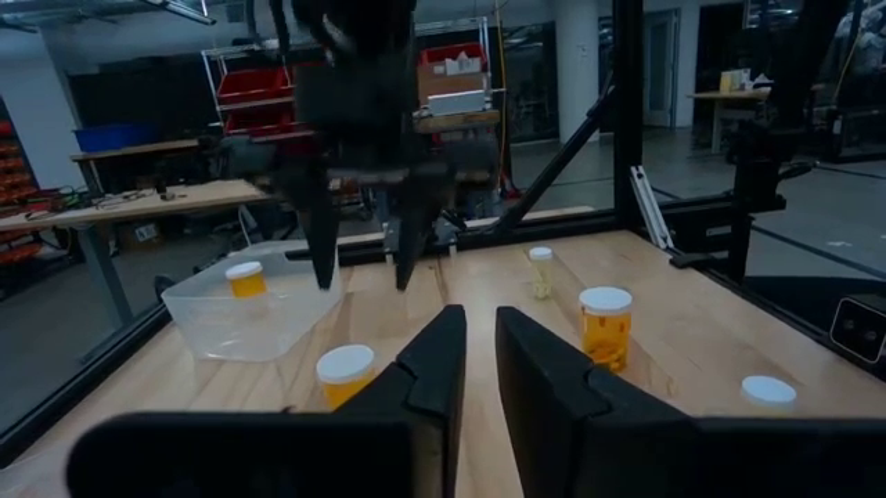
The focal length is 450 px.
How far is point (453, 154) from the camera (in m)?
0.287
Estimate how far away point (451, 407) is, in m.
0.068
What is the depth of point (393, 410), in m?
0.060
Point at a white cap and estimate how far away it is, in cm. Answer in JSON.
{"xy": [346, 364], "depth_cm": 34.7}
